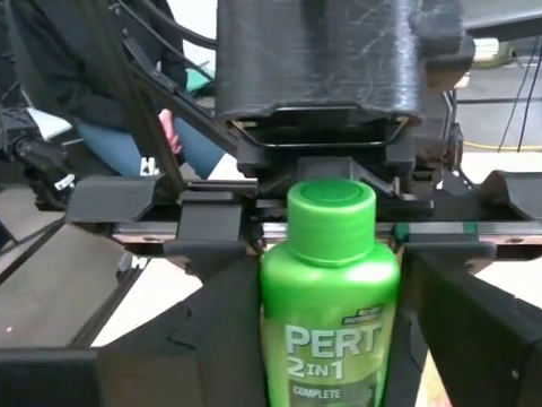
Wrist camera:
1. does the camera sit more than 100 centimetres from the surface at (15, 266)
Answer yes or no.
Yes
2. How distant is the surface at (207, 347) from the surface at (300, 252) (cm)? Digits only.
3
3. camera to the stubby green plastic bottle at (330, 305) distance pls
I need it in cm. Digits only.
8
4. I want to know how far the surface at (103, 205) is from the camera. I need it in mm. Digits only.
134
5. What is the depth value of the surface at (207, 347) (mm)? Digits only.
63
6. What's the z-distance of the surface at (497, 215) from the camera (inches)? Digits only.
5
